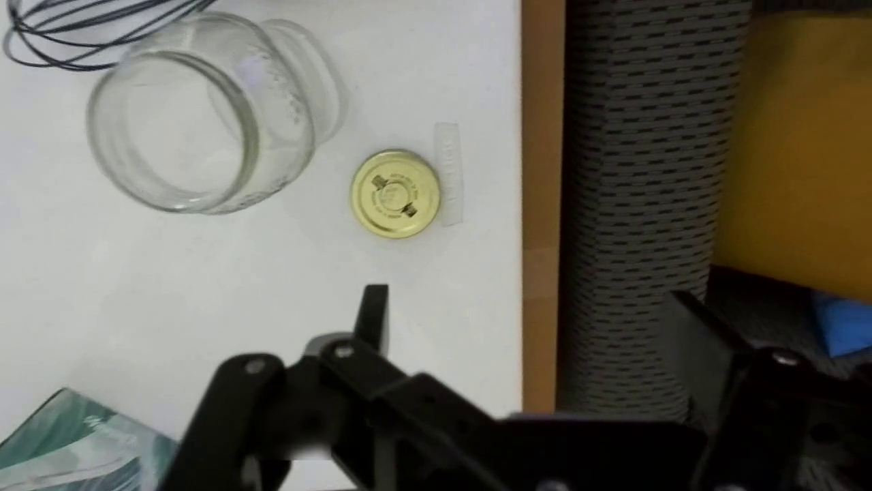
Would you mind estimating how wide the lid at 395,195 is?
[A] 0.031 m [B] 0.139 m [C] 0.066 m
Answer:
[C]
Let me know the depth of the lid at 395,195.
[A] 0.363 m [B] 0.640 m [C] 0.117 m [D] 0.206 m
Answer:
[A]
